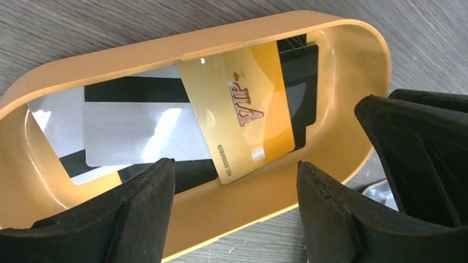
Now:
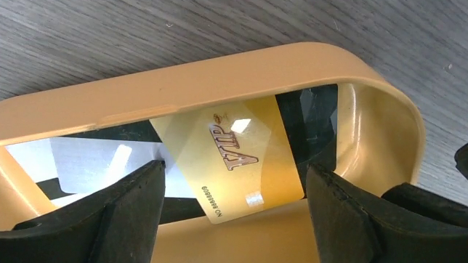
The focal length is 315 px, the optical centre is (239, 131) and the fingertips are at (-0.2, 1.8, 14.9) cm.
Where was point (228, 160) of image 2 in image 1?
[241, 116]
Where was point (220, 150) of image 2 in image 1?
[235, 106]
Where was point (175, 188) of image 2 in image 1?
[195, 150]
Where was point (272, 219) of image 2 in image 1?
[271, 172]
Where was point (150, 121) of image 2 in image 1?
[181, 79]
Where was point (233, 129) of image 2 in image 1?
[247, 86]
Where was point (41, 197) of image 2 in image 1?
[61, 178]
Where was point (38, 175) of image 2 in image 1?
[63, 150]
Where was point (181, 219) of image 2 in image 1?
[195, 185]
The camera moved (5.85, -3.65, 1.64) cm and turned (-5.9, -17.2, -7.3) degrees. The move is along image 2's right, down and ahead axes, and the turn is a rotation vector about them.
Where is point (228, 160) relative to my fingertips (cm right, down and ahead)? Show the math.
Match in image 1: (241, 116)
Lens distortion: small
With the camera's turn undone = (241, 116) rotated by (5.9, 17.2, 7.3) degrees = (343, 88)
Shift in x = 343 - 228 = 115 px
Pixels from centre = 343 - 239 = 104 px
Depth = (focal length * move right - pixels from centre * move ahead) / shift = (315 * 5.85 - 104 * 1.64) / 115 = (1842.75 - 170.56) / 115 = 1672.19 / 115 = 14.5 cm
Right of the camera = (x - centre x) * depth / focal length = (228 - 239) * 14.5 / 315 = -0.5 cm
Down from the camera = (y - centre y) * depth / focal length = (160 - 131) * 14.5 / 315 = 1.3 cm
From the fingertips = (right, down, depth) - fingertips = (-0.5, 1.3, 14.5) - (-0.2, 1.8, 14.9) = (-0.3, -0.5, -0.4) cm
Is that point where the fingertips would close? yes
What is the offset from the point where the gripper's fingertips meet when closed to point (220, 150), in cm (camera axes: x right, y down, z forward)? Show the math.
Match in image 1: (235, 106)
Lens distortion: small
With the camera's turn undone = (235, 106) rotated by (5.9, 17.2, 7.3) degrees = (338, 77)
Shift in x = 338 - 220 = 118 px
Pixels from centre = 338 - 239 = 99 px
Depth = (focal length * move right - pixels from centre * move ahead) / shift = (315 * 5.85 - 99 * 1.64) / 118 = (1842.75 - 162.36) / 118 = 1680.39 / 118 = 14.2 cm
Right of the camera = (x - centre x) * depth / focal length = (220 - 239) * 14.2 / 315 = -0.9 cm
Down from the camera = (y - centre y) * depth / focal length = (150 - 131) * 14.2 / 315 = 0.9 cm
From the fingertips = (right, down, depth) - fingertips = (-0.9, 0.9, 14.2) - (-0.2, 1.8, 14.9) = (-0.7, -0.9, -0.7) cm
Is that point where the fingertips would close? maybe
